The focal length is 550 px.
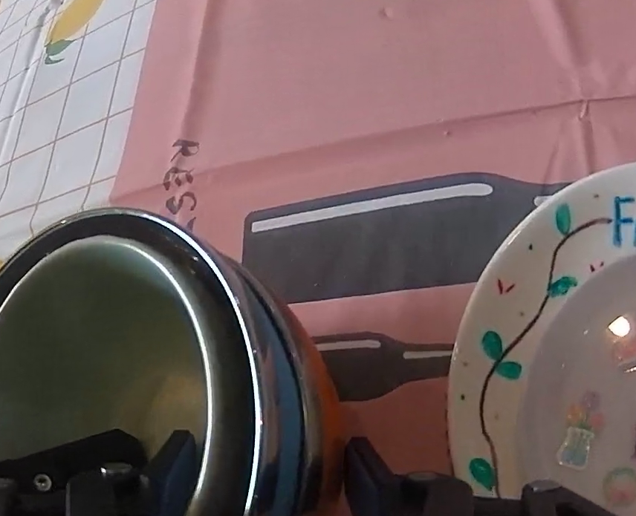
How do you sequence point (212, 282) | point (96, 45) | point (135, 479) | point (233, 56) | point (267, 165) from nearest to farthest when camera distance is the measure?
point (135, 479)
point (212, 282)
point (267, 165)
point (233, 56)
point (96, 45)

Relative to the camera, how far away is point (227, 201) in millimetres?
250

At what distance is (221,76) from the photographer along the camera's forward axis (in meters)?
0.281

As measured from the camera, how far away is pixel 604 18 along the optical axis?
8.03 inches

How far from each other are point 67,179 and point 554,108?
10.49 inches

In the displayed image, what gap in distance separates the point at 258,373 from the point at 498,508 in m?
0.051

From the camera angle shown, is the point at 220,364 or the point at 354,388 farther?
the point at 354,388

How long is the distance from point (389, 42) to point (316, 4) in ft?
0.182

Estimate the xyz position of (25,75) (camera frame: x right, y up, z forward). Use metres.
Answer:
(-0.232, 0.155, 0.391)

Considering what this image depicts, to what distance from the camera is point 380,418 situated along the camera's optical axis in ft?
0.620

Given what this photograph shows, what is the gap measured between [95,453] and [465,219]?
148 millimetres

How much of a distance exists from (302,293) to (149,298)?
0.090m

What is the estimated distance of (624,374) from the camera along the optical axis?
0.146 metres

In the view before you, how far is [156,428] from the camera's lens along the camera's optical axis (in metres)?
0.146

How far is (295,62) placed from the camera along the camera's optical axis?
26.3cm

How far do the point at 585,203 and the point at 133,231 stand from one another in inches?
5.31

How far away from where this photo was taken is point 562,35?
0.688 feet

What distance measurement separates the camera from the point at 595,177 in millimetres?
164

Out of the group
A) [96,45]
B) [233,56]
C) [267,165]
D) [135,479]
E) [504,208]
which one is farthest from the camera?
[96,45]

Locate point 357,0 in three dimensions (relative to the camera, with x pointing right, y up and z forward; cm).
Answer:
(2.2, 13.1, 26.2)

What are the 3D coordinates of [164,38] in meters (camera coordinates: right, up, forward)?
(-0.092, 0.138, 0.318)

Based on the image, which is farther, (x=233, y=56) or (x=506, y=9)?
(x=233, y=56)
